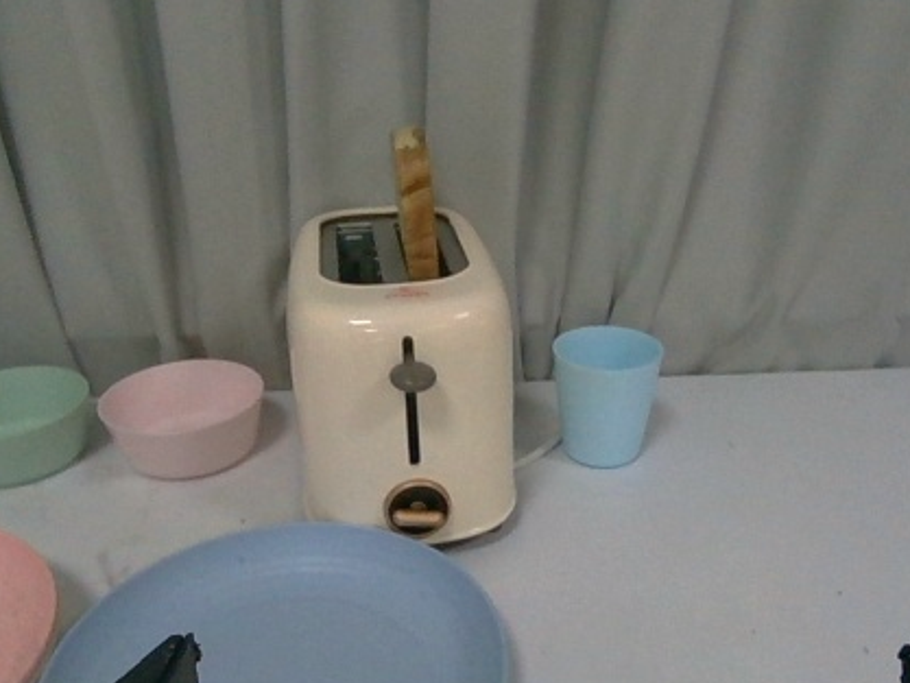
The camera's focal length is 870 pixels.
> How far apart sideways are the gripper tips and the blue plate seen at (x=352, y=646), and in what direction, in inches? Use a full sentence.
Lining my fingers up with the blue plate seen at (x=352, y=646) takes a sideways move of 2.4 in to the left.
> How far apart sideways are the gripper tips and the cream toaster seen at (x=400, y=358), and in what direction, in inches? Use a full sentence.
Lining my fingers up with the cream toaster seen at (x=400, y=358) takes a sideways move of 1.4 in to the left.
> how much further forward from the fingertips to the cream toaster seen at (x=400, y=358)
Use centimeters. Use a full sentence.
Ignoring sideways offset, the cream toaster seen at (x=400, y=358) is ahead of the fingertips along the approach axis by 35.6 cm.
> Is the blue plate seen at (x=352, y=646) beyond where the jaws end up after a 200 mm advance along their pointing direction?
Yes
